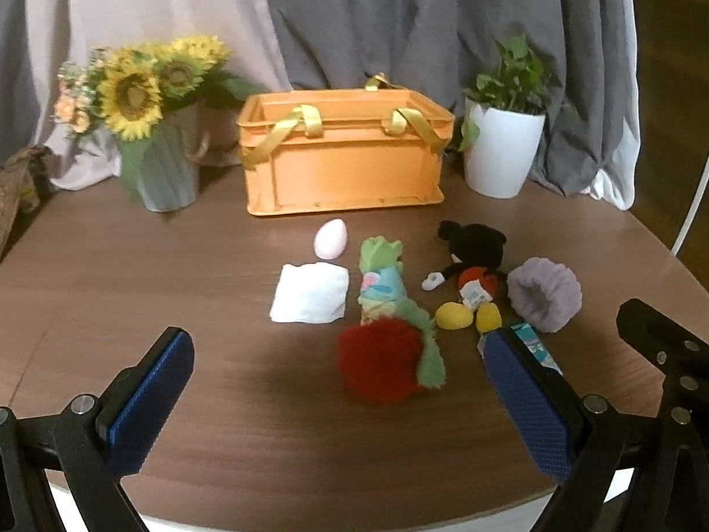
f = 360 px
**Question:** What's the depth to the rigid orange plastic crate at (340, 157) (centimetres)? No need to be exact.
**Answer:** 46 centimetres

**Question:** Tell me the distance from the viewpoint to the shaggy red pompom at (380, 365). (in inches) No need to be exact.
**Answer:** 10 inches

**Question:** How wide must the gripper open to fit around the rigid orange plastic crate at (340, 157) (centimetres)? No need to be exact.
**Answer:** 28 centimetres

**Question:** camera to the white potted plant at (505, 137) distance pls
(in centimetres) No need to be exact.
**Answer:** 49 centimetres

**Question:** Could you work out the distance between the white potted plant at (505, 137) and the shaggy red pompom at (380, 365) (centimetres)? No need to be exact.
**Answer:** 40 centimetres

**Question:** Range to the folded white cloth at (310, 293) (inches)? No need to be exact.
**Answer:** 14 inches

